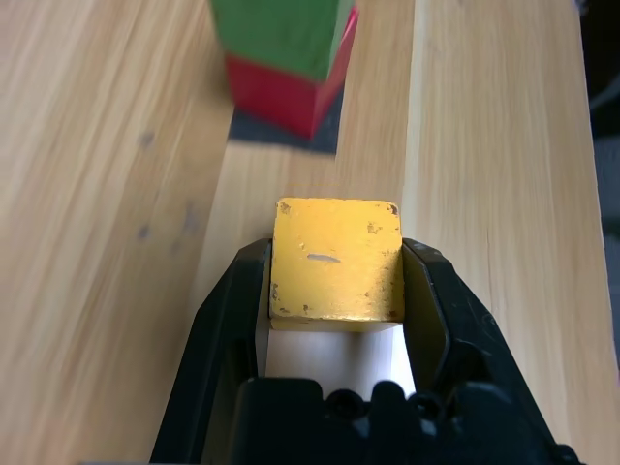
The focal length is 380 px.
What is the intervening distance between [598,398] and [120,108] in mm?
232

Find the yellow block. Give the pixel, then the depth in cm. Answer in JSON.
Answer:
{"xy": [335, 258], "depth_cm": 11.5}

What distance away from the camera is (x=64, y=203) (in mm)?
157

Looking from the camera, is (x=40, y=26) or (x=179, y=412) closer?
(x=179, y=412)

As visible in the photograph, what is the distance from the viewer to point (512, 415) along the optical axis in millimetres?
61

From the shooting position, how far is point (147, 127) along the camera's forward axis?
170 mm

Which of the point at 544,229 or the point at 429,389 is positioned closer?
the point at 429,389

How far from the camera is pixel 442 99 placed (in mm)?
184

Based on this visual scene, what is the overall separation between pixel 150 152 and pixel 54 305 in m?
0.072

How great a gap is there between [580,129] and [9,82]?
0.270m

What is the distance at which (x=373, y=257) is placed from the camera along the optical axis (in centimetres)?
11.6

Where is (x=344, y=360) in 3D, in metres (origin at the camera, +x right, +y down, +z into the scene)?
(0.013, 0.047, 0.144)

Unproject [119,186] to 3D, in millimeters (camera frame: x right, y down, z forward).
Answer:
(-81, -20, 161)

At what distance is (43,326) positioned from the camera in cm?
14.2

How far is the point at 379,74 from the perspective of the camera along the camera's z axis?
18.7cm

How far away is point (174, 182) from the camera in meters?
0.162

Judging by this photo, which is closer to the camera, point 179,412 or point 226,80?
point 179,412
